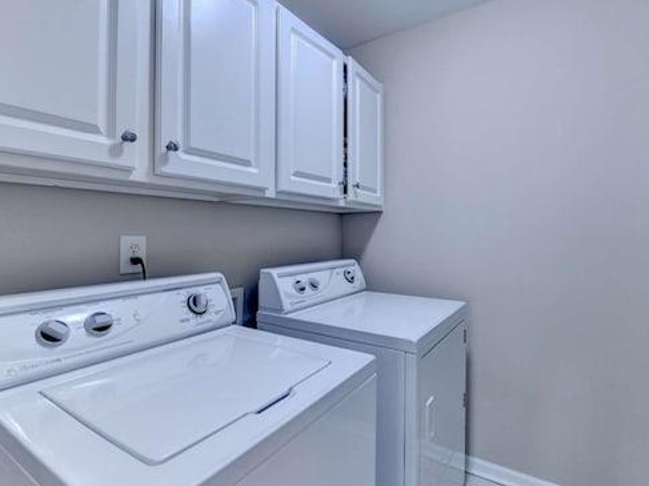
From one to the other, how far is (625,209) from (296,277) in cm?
149

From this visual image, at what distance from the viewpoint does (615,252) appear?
1.40 metres

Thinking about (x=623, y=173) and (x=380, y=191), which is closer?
(x=623, y=173)

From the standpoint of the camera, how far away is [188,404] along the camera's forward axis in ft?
2.42

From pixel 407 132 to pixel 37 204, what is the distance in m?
1.69

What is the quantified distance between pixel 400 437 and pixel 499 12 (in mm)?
2011

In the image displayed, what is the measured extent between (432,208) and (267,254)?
95 centimetres

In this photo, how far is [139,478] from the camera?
0.53 meters

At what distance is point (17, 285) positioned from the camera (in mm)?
1041

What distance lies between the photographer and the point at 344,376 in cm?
86

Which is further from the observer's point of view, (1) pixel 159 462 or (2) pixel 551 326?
(2) pixel 551 326

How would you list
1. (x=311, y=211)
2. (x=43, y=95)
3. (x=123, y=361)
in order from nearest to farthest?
1. (x=43, y=95)
2. (x=123, y=361)
3. (x=311, y=211)

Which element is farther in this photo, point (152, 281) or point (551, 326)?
point (551, 326)

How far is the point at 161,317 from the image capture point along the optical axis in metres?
1.11

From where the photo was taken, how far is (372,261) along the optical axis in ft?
7.16

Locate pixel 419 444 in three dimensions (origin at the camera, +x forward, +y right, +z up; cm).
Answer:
(114, 32, -67)

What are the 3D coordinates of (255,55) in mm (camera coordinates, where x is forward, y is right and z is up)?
(1245, -234, 661)

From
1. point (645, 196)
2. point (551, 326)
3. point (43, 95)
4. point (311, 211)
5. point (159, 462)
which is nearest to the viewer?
point (159, 462)

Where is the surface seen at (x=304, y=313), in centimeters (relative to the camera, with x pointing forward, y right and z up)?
(147, -7, -29)

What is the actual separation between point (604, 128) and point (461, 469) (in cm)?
173

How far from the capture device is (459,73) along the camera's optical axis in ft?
5.96

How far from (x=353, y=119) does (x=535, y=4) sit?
1041 millimetres

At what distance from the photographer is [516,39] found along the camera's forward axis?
1633 millimetres
